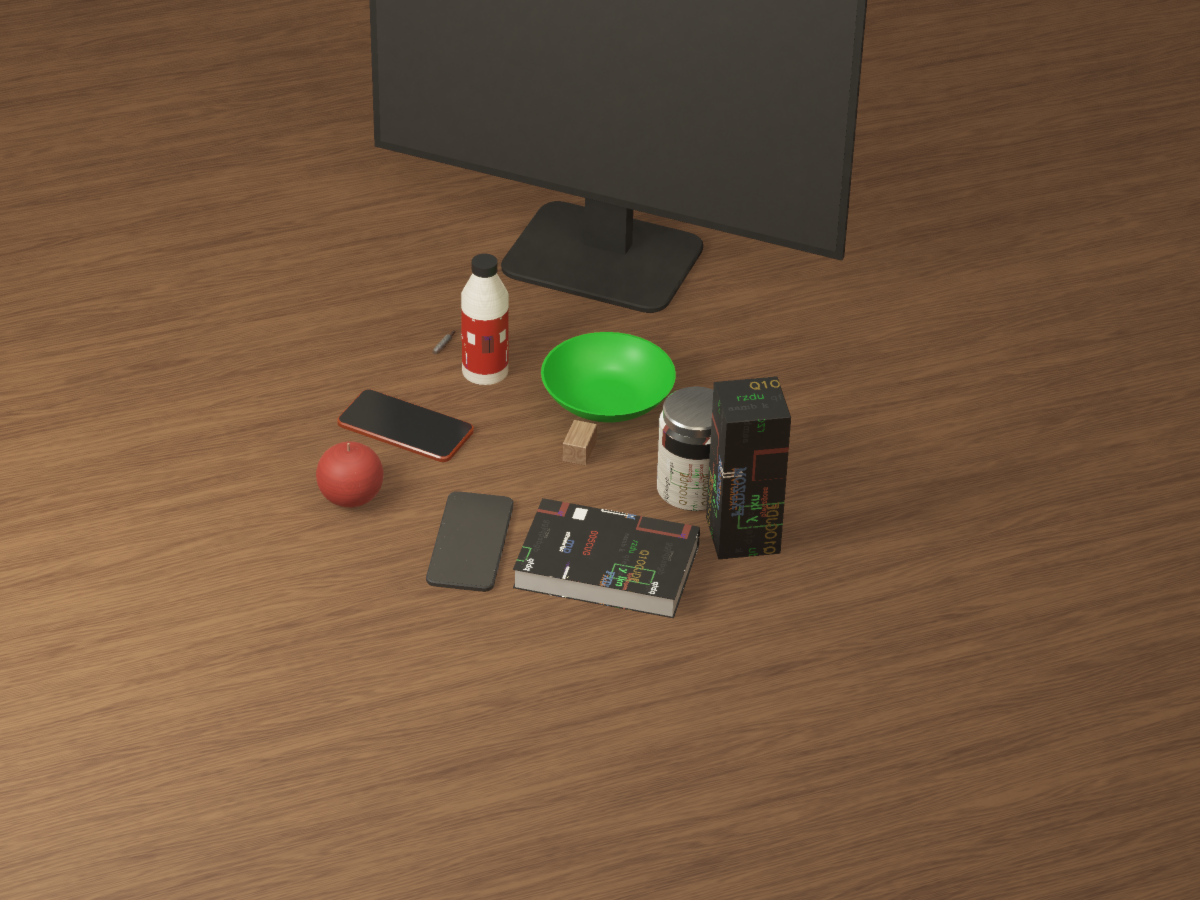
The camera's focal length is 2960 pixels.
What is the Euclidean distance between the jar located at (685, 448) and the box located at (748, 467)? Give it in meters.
about 0.10 m
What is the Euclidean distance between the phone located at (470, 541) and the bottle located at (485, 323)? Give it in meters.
about 0.30 m
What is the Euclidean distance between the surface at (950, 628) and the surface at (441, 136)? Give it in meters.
about 0.95 m
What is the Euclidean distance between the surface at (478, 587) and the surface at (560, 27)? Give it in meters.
about 0.71 m
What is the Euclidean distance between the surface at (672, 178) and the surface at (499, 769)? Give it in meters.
about 0.88 m
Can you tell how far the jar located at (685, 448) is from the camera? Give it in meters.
about 3.26 m
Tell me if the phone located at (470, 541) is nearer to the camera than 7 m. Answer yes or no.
yes
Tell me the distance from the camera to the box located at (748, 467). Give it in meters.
about 3.19 m
